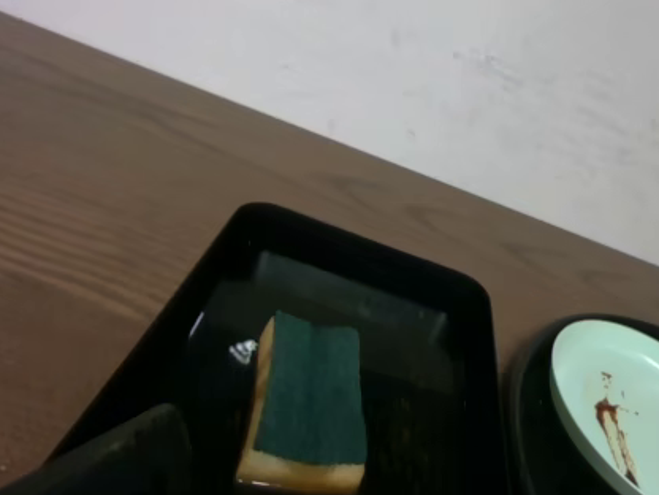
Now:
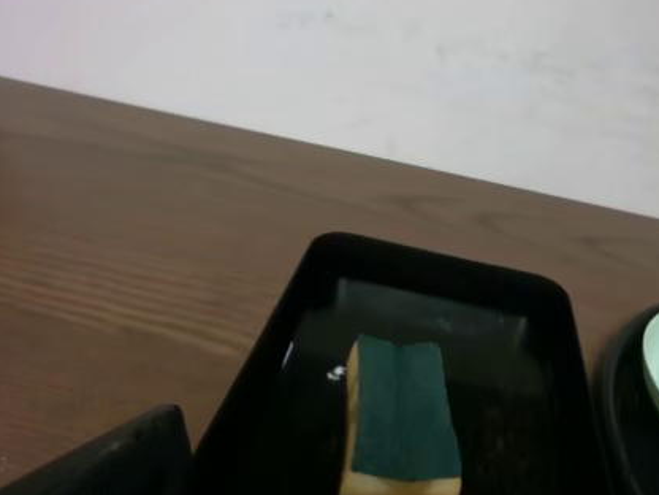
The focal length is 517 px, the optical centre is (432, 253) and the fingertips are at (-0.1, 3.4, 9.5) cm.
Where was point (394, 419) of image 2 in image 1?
[303, 400]
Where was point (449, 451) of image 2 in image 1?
[355, 437]
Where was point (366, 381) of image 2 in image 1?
[279, 359]
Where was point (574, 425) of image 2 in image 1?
[480, 423]
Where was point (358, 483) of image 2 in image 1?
[259, 462]
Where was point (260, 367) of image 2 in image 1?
[165, 333]
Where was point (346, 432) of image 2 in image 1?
[251, 409]
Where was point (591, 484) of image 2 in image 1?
[490, 481]
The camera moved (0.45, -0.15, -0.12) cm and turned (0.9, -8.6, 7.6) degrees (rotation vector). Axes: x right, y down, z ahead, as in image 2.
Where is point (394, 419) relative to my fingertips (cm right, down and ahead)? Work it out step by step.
In image 1: (303, 400)
Lens distortion: small
With the camera's turn undone = (303, 400) rotated by (-0.9, 8.6, -7.6) degrees = (403, 416)
Disparity in x = 403 - 394 = 9 px, too small to triangulate
Depth ≈ 25.5 cm
Right of the camera = (x - centre x) * depth / focal length = (394 - 432) * 25.5 / 517 = -1.9 cm
Down from the camera = (y - centre y) * depth / focal length = (419 - 253) * 25.5 / 517 = 8.2 cm
From the fingertips = (right, down, depth) - fingertips = (-1.9, 8.2, 25.5) - (-0.1, 3.4, 9.5) = (-1.8, 4.8, 16.0) cm
Between the fingers? no
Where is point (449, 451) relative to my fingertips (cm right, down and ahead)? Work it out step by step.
In image 1: (355, 437)
Lens distortion: small
With the camera's turn undone = (355, 437) rotated by (-0.9, 8.6, -7.6) degrees = (458, 448)
Disparity in x = 458 - 449 = 9 px, too small to triangulate
Depth ≈ 24.6 cm
Right of the camera = (x - centre x) * depth / focal length = (449 - 432) * 24.6 / 517 = 0.8 cm
Down from the camera = (y - centre y) * depth / focal length = (451 - 253) * 24.6 / 517 = 9.4 cm
From the fingertips = (right, down, depth) - fingertips = (0.8, 9.4, 24.6) - (-0.1, 3.4, 9.5) = (0.9, 6.0, 15.1) cm
Between the fingers? no
